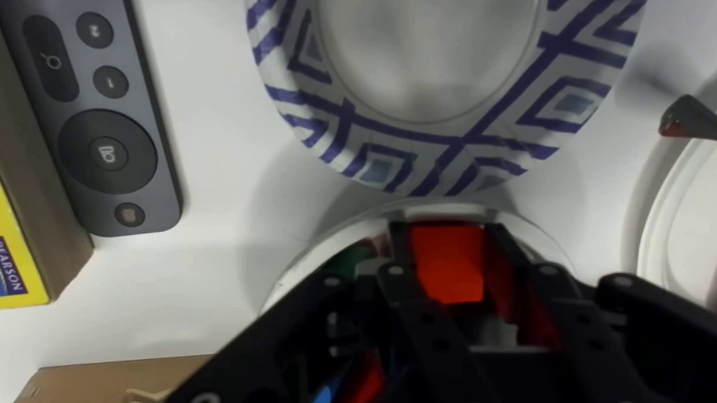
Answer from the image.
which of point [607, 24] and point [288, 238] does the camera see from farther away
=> point [288, 238]
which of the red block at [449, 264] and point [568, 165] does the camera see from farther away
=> point [568, 165]
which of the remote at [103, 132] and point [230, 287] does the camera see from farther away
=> point [230, 287]
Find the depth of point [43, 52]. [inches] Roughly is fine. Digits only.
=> 7
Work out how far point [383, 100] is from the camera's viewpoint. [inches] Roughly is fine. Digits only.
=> 8
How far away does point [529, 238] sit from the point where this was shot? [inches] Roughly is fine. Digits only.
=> 7
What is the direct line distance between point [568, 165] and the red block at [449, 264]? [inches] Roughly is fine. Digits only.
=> 4
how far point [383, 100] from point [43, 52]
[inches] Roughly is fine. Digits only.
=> 5
